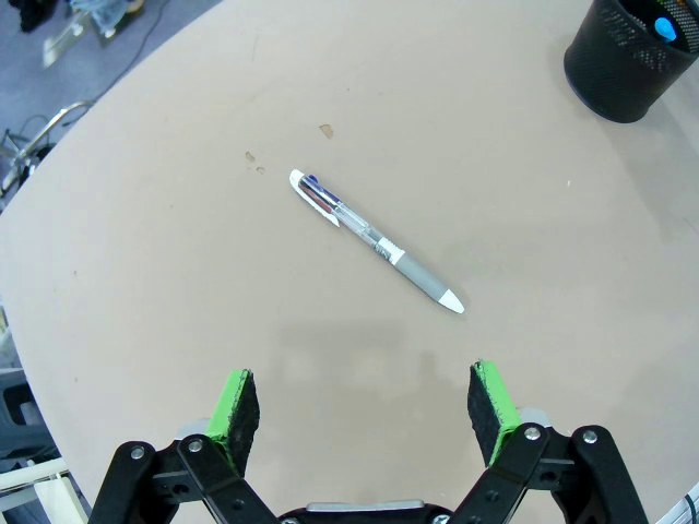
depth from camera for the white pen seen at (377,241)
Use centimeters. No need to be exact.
roughly 24 centimeters
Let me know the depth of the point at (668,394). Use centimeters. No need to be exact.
roughly 21 centimeters
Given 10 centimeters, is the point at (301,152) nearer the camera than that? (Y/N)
N
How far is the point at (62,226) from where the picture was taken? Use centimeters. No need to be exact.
roughly 29 centimeters
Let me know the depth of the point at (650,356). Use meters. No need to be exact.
roughly 0.21 meters
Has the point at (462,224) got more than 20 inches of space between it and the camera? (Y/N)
N
